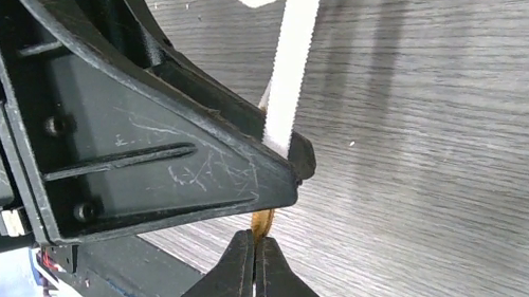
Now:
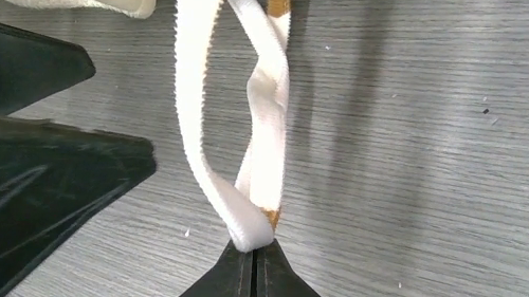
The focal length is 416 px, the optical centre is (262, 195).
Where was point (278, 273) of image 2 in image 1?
on the gripper
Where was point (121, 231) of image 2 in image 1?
hidden
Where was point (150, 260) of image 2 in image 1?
hidden
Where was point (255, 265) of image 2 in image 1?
on the gripper
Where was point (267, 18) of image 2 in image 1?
out of view
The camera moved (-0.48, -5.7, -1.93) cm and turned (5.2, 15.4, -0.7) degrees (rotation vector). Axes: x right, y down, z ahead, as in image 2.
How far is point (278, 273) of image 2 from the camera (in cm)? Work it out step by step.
Same point in image 1: it moves with the camera, so can't triangulate
Estimated depth ≈ 10.5 cm
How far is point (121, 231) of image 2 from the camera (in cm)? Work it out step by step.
Same point in image 1: hidden, so can't triangulate
Estimated depth ≈ 25.7 cm
